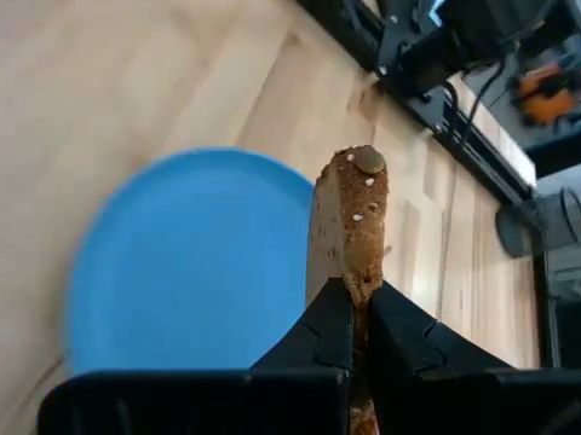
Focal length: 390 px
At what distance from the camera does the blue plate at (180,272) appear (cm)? approx. 23.3 cm
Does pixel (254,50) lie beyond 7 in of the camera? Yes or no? yes
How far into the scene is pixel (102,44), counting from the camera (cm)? approx. 26.5 cm
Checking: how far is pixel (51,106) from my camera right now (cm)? approx. 23.6 cm
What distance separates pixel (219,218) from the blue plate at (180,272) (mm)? approx. 44 mm
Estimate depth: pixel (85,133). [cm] approx. 24.3 cm
